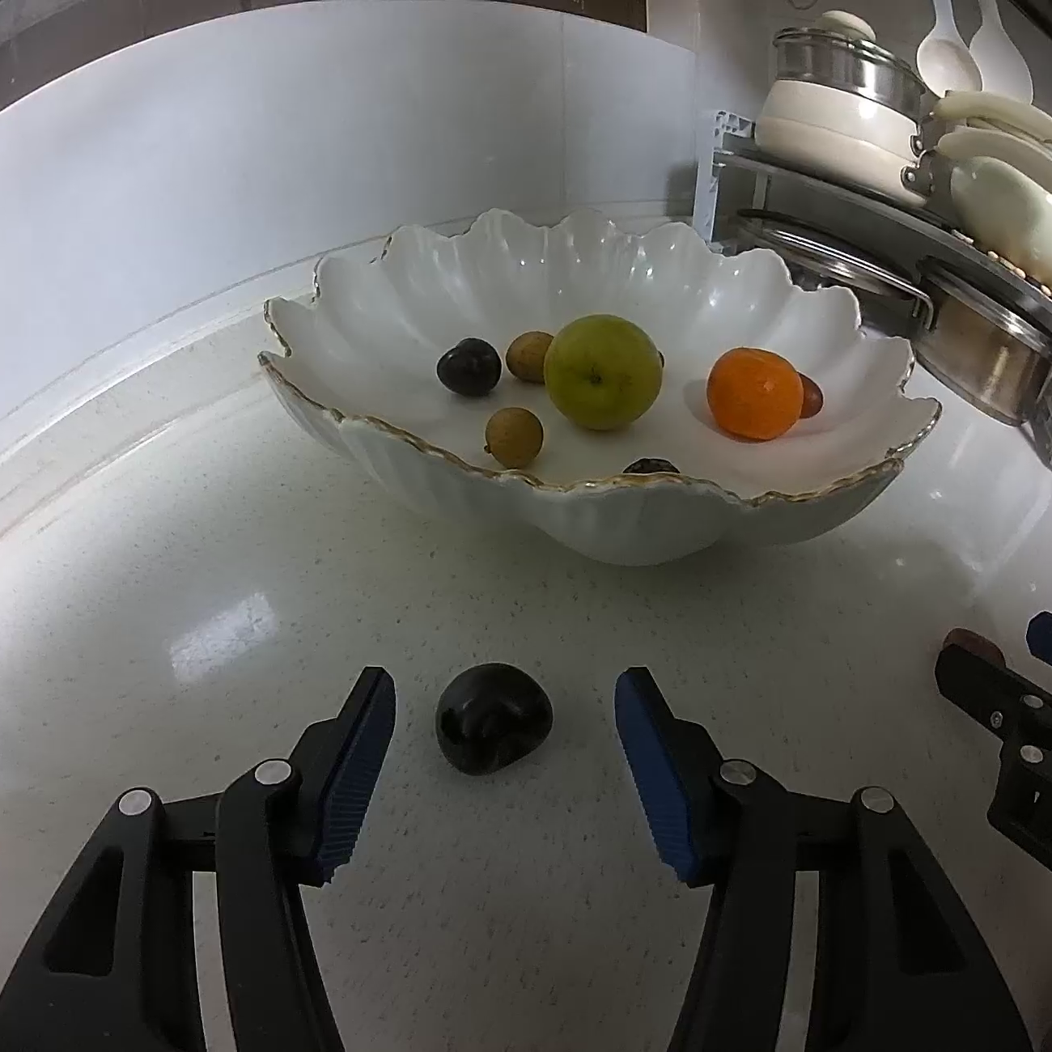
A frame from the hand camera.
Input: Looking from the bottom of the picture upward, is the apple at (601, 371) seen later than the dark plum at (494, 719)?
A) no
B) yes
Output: B
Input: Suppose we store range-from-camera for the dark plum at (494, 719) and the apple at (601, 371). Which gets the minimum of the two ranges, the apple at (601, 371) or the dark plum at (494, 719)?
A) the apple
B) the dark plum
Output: B
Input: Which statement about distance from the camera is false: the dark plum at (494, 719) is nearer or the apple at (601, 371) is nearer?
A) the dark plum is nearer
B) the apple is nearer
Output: B
